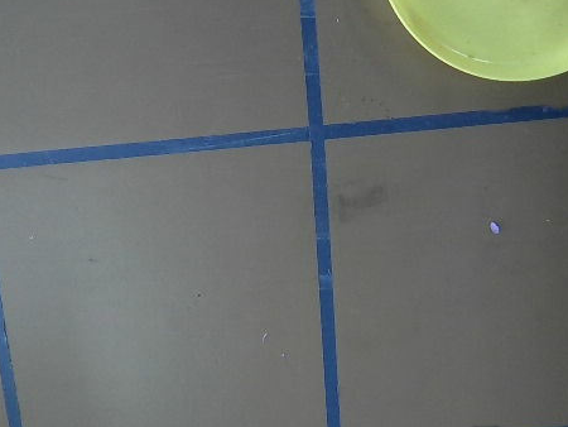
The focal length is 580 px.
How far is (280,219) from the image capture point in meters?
0.418

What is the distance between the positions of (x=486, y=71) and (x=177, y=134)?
210mm

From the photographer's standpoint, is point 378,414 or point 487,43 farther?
point 378,414

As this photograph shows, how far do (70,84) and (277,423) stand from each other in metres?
0.293

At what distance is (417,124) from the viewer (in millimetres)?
410

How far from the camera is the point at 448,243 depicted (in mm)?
425

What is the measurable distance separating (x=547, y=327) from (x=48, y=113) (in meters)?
0.391

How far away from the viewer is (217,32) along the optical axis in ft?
1.295

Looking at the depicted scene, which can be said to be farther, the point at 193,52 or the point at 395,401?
the point at 395,401

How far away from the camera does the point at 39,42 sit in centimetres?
39.1

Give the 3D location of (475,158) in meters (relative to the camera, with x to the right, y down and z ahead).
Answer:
(0.132, -0.038, 0.416)

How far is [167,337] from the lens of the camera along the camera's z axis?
43.1 centimetres

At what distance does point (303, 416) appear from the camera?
445mm

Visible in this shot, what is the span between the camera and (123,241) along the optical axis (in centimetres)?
41.7

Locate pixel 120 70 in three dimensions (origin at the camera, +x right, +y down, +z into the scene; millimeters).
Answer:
(-112, -98, 396)

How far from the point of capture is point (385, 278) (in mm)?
428

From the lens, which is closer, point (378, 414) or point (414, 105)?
point (414, 105)

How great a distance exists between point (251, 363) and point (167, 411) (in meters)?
0.077

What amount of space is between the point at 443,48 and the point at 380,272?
6.23 inches

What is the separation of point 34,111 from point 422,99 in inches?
10.56

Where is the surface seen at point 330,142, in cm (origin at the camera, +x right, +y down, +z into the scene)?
(3.2, -5.0, 41.0)
